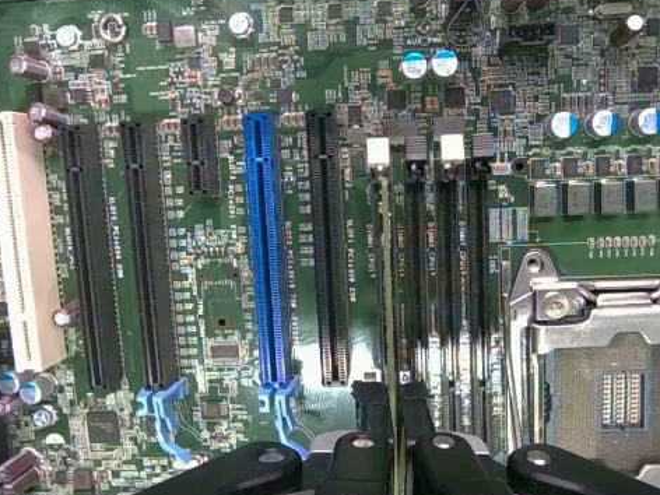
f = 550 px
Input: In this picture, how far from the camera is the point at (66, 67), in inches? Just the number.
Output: 7.5
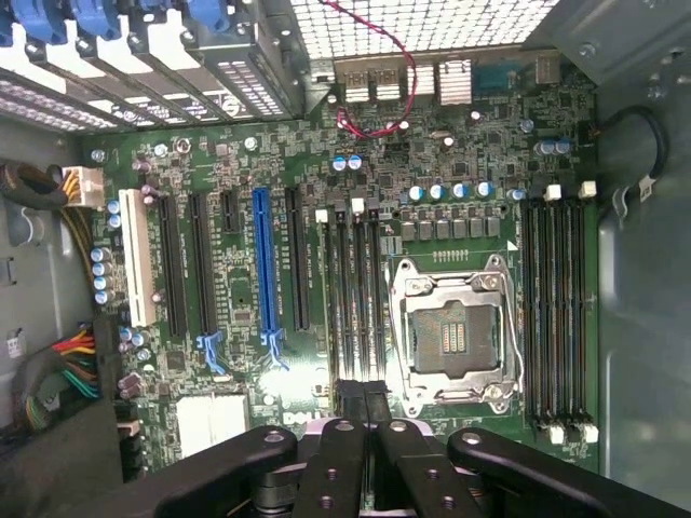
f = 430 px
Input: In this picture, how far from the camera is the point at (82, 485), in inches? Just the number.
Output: 9.1
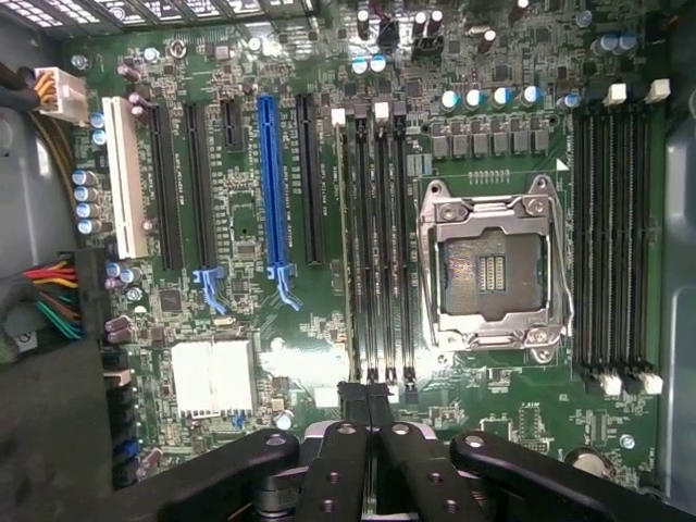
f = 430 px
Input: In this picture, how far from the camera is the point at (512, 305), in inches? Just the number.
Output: 9.2
